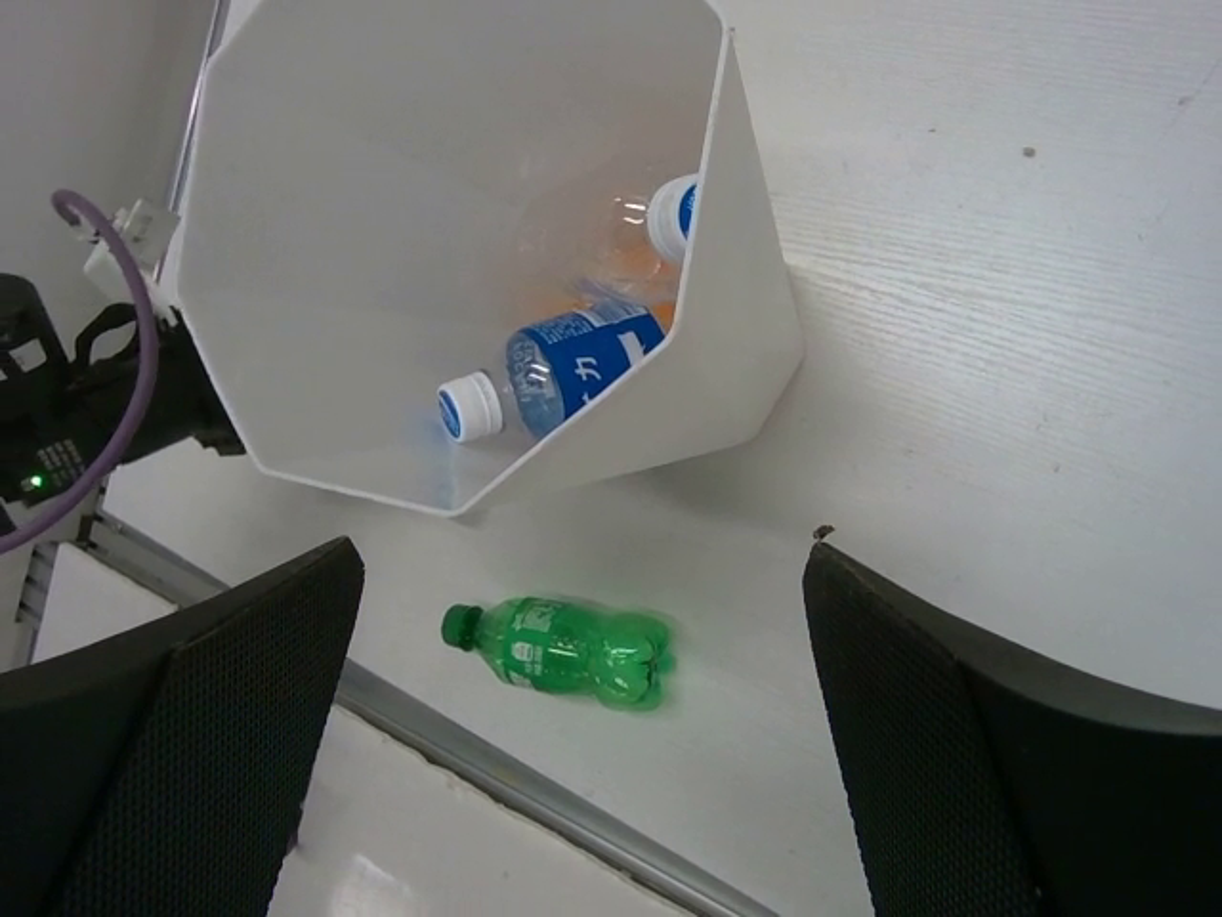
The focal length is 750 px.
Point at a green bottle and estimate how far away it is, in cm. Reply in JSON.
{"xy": [545, 644], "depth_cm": 47.4}
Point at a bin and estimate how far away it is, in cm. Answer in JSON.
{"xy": [384, 138], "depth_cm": 33.6}
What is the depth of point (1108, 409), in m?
0.401
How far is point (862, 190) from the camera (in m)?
0.458
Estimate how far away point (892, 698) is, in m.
0.101
